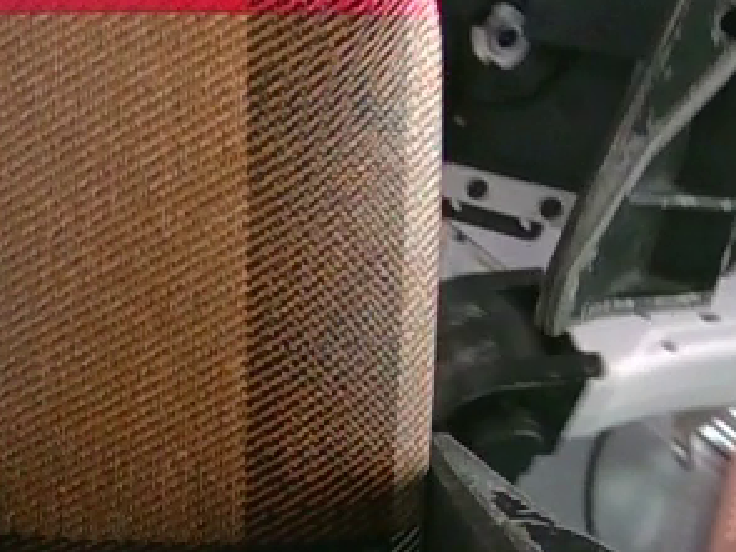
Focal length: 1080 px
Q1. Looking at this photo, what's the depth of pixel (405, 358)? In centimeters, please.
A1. 12.4

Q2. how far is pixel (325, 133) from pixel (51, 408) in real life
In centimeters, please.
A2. 4.2

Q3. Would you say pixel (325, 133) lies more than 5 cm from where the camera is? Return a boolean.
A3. True

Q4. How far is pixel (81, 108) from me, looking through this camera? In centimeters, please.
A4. 11.2

